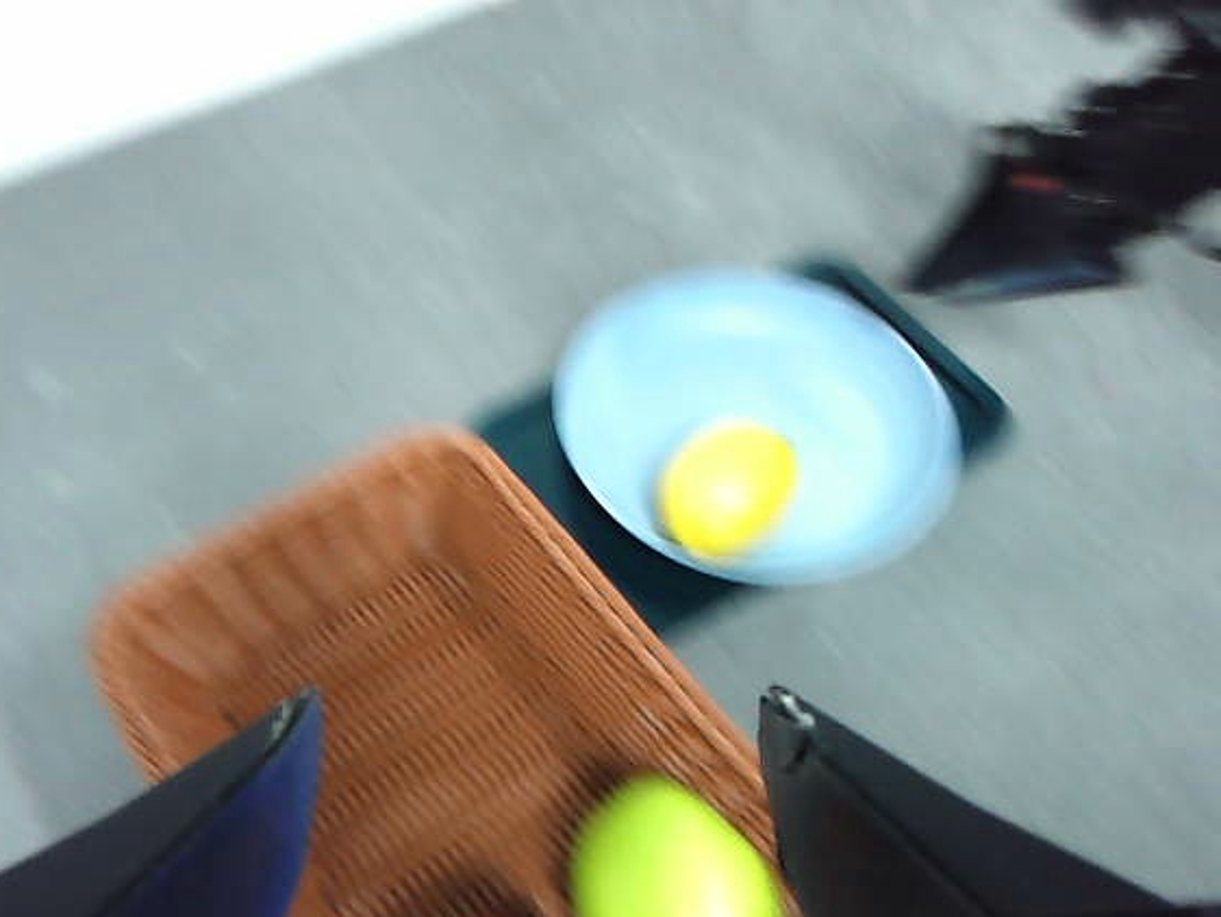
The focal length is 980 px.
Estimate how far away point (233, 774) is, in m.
0.10
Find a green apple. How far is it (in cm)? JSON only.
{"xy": [678, 900], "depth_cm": 33.2}
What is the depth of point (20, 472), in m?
0.54
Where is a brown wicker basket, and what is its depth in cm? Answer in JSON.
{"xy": [494, 685], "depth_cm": 45.8}
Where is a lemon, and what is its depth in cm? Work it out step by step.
Position in the image: (726, 487)
Opposite edges: (675, 538), (779, 433)
Apparent span = √((779 - 675)² + (538 - 433)²) = 148 px
True span ≈ 7.3 cm
Depth = focal length × true span / apparent span = 980 × 7.3 / 148 = 48.3 cm
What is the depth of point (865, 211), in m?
0.64
